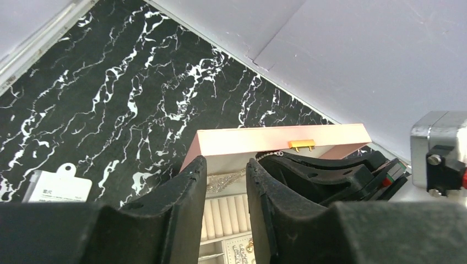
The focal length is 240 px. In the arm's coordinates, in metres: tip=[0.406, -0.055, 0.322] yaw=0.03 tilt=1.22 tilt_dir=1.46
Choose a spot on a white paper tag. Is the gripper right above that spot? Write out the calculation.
White paper tag: pixel (57, 187)
Spot straight below the gripper: (163, 195)
Offset right in the image ~ -0.164 m
Offset up in the image ~ 0.007 m
Image right, in the arm's axes = (cos(yaw), sin(yaw)) = (cos(0.03), sin(0.03)) = (1.000, 0.030)
Image up, in the arm's axes = (-sin(yaw), cos(yaw)) = (-0.030, 1.000)
Move = offset right * image right + offset up * image up = -0.164 * (1.000, 0.030) + 0.007 * (-0.030, 1.000) = (-0.164, 0.002) m
Target = tip + move = (0.406, -0.055) + (-0.164, 0.002) = (0.242, -0.053) m
Length of the move = sqrt((-0.164)**2 + 0.002**2) = 0.164 m
Lined up (within 0.02 m)? 0.164 >= 0.02, so no
